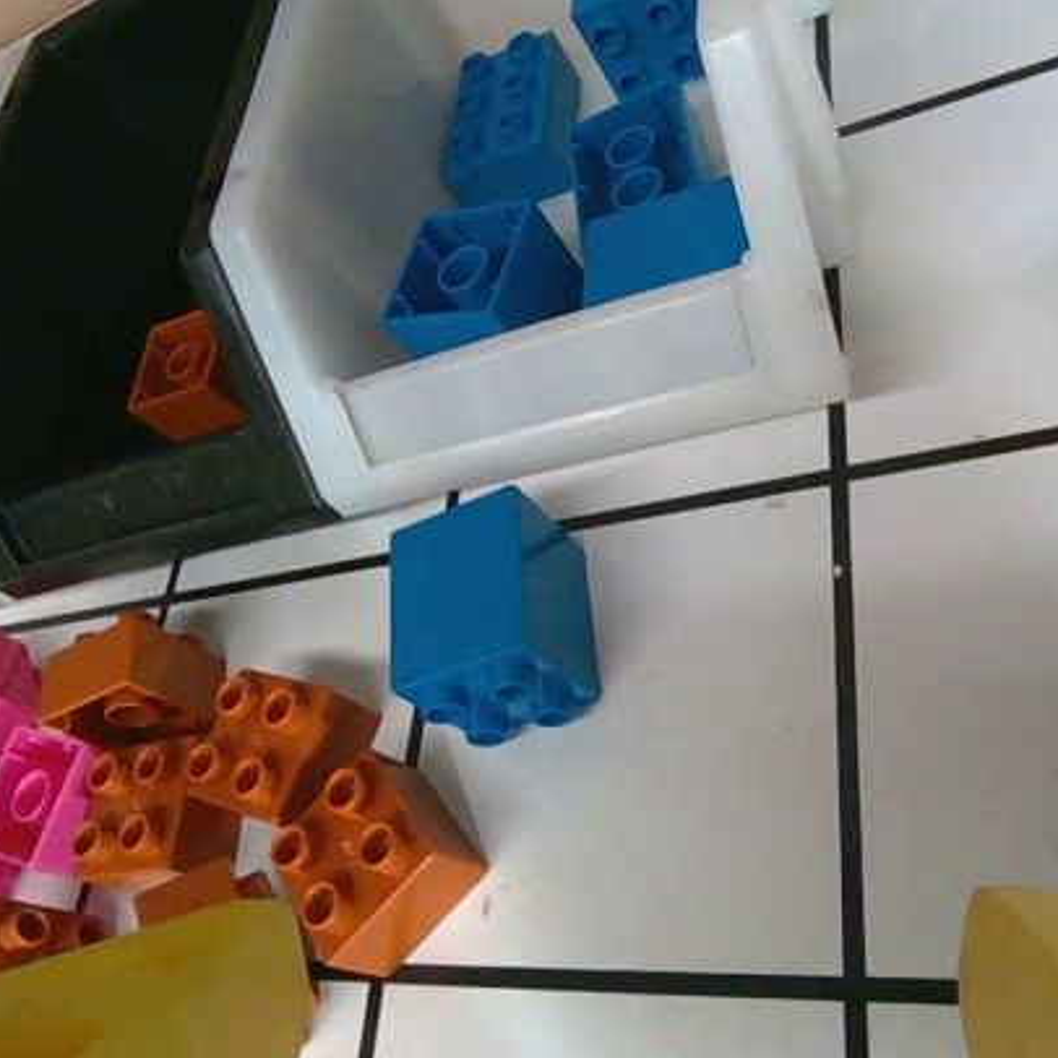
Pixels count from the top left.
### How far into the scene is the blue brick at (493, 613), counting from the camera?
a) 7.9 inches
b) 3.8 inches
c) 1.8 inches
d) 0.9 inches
a) 7.9 inches

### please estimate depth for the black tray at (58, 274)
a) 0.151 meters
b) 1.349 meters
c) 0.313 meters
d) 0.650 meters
c) 0.313 meters

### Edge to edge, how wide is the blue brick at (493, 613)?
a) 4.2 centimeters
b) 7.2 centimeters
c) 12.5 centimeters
a) 4.2 centimeters

